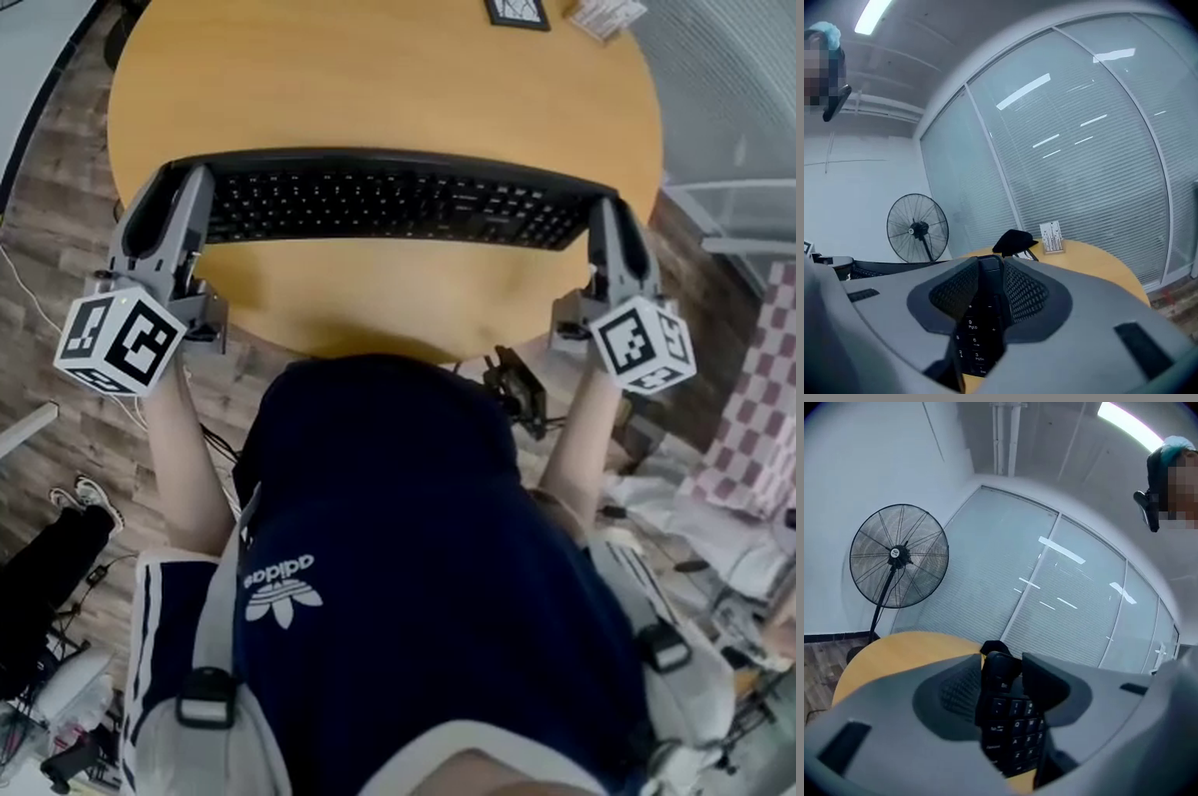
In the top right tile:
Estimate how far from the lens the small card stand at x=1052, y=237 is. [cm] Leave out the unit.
49.6

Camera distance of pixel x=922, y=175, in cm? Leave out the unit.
152.9

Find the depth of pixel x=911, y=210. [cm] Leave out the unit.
106.1

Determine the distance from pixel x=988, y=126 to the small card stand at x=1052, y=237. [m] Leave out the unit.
0.945

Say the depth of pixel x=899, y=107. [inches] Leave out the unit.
41.4

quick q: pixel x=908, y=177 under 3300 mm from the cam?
yep

